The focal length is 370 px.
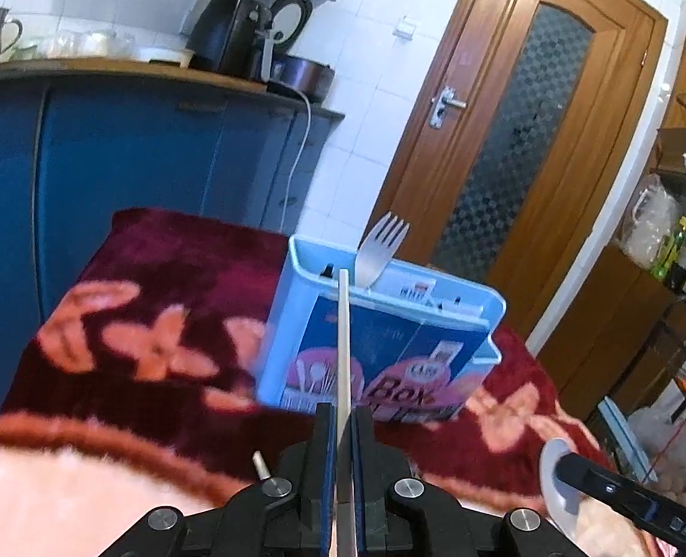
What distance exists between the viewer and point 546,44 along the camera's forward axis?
1.102 meters

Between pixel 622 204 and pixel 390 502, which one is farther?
pixel 622 204

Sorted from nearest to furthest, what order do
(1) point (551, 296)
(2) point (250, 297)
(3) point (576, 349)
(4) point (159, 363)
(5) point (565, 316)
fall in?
(4) point (159, 363), (2) point (250, 297), (3) point (576, 349), (5) point (565, 316), (1) point (551, 296)

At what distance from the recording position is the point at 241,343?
1.019 feet

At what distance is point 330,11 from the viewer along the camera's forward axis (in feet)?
4.260

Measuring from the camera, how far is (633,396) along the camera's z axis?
621 mm

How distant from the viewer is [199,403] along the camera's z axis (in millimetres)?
234

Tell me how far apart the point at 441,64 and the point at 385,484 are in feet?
5.030

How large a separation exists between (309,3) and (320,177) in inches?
31.02

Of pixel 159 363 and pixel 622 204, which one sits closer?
pixel 159 363

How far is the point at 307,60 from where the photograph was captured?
1182mm

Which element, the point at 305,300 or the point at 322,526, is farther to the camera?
the point at 305,300

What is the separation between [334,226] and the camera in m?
1.633

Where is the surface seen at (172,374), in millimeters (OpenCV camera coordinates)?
(-138, 74, 269)

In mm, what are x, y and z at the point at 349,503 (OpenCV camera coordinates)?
(2, 71, 102)

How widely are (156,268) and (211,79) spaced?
485mm

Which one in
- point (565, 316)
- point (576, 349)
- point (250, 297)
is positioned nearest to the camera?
point (250, 297)

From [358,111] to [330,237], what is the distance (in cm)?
57.1

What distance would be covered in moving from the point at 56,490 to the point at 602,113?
1759 millimetres

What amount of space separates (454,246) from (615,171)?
0.799 m

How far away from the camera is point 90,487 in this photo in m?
0.147

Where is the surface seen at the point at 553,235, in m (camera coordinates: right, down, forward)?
(0.871, -0.199, 1.357)

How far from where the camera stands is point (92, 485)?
0.148 meters
